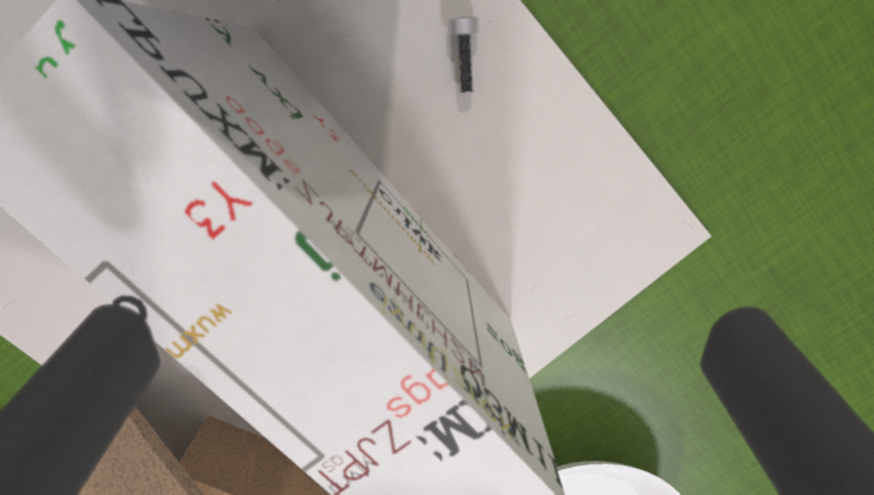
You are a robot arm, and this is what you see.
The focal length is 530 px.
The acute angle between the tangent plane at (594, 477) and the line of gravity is 90 degrees.
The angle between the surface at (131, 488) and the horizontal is 34 degrees.
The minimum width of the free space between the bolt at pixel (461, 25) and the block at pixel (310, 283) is 4.4 cm.
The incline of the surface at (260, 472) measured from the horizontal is 90 degrees.
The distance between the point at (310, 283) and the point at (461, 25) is 11.9 cm.
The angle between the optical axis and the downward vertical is 19 degrees.
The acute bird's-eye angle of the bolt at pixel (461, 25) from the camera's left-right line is 86 degrees.
